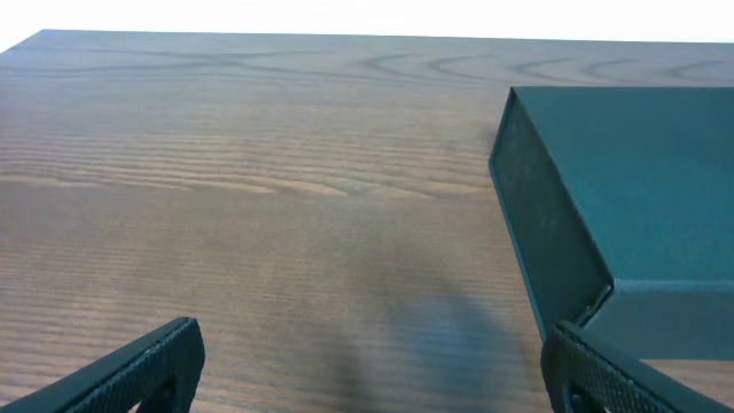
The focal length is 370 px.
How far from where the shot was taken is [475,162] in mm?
354

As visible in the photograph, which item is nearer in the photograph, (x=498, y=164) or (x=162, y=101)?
(x=498, y=164)

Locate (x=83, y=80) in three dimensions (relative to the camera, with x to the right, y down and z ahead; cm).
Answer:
(-36.2, -15.9, 46.5)

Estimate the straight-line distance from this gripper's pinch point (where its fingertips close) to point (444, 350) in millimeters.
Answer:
151

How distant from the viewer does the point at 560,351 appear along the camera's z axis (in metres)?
0.087

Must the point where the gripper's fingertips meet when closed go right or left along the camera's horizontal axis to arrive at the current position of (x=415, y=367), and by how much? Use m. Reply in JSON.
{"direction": "right", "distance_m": 0.028}

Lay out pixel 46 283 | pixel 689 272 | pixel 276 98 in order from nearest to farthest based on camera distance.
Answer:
pixel 689 272
pixel 46 283
pixel 276 98

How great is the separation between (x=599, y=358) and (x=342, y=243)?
0.730 ft

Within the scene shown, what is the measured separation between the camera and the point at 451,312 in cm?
24.6

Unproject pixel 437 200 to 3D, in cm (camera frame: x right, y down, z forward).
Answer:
(5.8, -0.6, 31.8)

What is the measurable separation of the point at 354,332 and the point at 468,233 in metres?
0.119

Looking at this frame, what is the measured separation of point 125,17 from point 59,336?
54.4 centimetres

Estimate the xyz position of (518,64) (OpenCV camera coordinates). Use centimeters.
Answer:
(20.1, -19.1, 49.8)

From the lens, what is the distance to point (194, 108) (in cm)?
42.0

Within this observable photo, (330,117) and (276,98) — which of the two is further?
(276,98)

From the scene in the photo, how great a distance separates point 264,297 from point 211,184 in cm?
13.4

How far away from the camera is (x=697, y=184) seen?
0.208 m

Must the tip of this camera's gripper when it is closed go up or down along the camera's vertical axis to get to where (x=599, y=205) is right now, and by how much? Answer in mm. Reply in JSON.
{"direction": "up", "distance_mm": 34}

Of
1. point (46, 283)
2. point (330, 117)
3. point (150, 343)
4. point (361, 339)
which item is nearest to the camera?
point (150, 343)

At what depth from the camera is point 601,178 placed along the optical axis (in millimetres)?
211

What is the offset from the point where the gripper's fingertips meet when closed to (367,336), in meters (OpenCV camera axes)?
(0.000, 0.048, 0.139)

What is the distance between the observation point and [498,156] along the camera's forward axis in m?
0.324

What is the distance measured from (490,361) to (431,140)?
0.731ft

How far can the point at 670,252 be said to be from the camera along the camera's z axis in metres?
0.175

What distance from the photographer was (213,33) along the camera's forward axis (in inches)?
22.42

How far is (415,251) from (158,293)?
0.602ft

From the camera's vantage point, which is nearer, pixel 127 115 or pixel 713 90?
pixel 713 90
